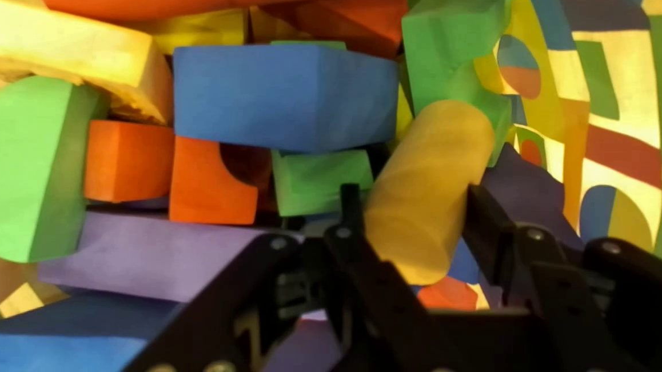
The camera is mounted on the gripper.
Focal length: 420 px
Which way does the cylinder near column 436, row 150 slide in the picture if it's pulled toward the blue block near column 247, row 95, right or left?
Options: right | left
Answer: left
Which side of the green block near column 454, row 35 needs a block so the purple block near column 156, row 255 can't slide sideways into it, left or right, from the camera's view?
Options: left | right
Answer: left
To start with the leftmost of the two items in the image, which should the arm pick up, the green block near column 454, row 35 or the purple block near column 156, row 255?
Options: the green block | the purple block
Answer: the purple block
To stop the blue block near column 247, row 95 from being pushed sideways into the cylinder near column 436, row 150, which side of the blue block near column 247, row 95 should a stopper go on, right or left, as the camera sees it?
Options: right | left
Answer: right
